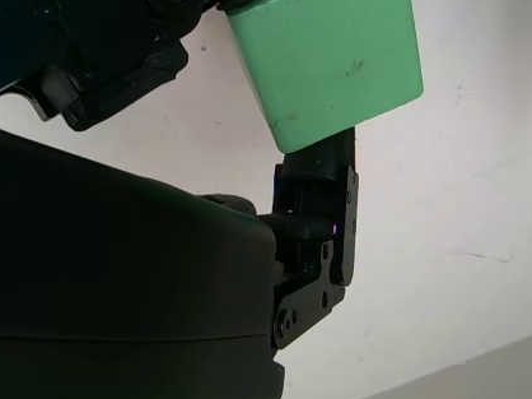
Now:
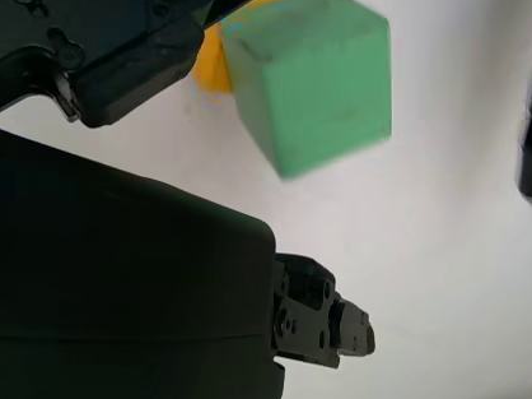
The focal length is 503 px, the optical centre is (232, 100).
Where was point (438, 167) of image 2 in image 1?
[488, 77]
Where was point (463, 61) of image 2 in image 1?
out of view
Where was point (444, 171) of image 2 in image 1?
[496, 81]
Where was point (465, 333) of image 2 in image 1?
out of view
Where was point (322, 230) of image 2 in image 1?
[370, 159]
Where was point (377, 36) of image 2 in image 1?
moved
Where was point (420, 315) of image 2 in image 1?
[491, 239]
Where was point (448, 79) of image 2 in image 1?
out of view
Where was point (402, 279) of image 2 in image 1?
[466, 203]
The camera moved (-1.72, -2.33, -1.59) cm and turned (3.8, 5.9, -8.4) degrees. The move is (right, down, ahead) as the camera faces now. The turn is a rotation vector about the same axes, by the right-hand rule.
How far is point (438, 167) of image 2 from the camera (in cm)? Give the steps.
In image 1: (488, 77)
Lens distortion: small
Without the rotation = (488, 77) rotated by (-3.8, -5.9, 8.4) degrees = (424, 143)
Shift in y = 143 - 167 = -24 px
Pixels from centre = 143 - 100 = 43 px
Depth = (focal length × move down - pixels from centre × move ahead) / shift = (503 × (-2.33) - 43 × (-1.59)) / (-24) = (-1171.99 - (-68.37)) / (-24) = -1103.62 / (-24) = 46.0 cm
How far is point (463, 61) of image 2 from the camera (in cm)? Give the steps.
In image 1: out of view, so can't triangulate
Depth by eye ≈ 39.4 cm
